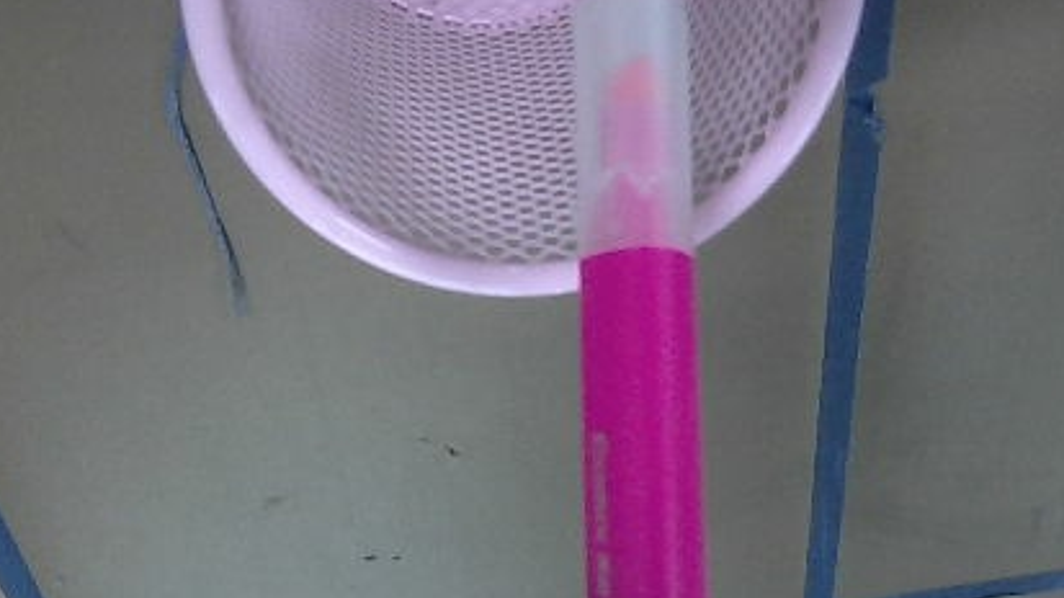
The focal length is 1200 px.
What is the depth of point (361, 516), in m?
0.346
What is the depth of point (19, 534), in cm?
33.5
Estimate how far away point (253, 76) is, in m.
0.168
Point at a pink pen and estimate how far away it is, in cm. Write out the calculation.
Pixel: (645, 524)
Endpoints: (585, 482), (698, 478)
Size in the image = sqrt((698 - 585)^2 + (482 - 478)^2) = 113 px
Actual size ≈ 1.4 cm
Distance from the camera = focal length * actual size / size in the image = 1200 * 1.4 / 113 = 14.9 cm
